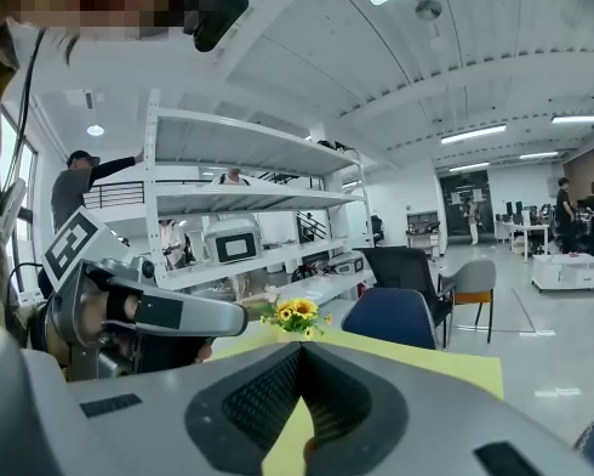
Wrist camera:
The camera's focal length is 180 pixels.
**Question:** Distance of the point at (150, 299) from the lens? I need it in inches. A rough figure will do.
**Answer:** about 4 in

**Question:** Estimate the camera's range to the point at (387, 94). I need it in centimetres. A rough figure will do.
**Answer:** about 204 cm

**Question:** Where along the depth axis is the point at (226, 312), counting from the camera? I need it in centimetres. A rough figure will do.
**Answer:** about 12 cm

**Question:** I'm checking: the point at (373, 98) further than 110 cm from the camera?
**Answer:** yes

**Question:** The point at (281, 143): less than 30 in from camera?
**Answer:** no

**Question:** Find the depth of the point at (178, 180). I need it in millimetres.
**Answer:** about 5067 mm

